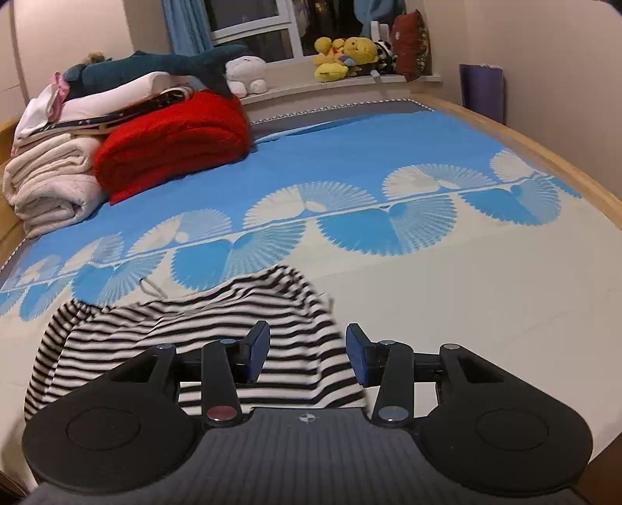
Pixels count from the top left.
Please compare the bed at (447, 319) and the red blanket at (175, 144) and say which is nearer to the camera.
the bed

Estimate the true distance between pixel (421, 75) and the red blanket at (175, 144). [cm]
118.4 cm

How far back is pixel (219, 141) relative to pixel (303, 358), as seen by the camera in cm?
53.7 cm

Estimate the camera's range to pixel (421, 75). [cm]
115.0 cm

Estimate the camera's range to pixel (402, 84). [cm]
118.3 cm

is pixel (142, 258) closer than 100 cm to the camera
yes

